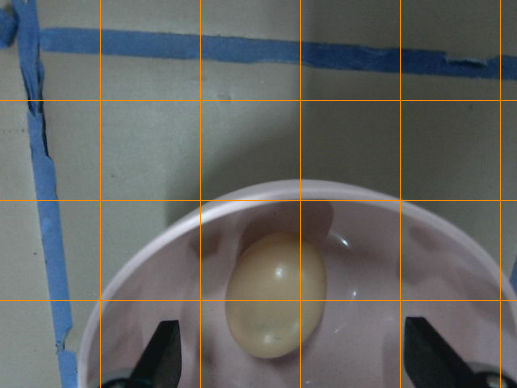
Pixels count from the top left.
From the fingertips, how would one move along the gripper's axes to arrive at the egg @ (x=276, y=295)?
0.2 inches left, then 0.6 inches up, then 0.1 inches back.
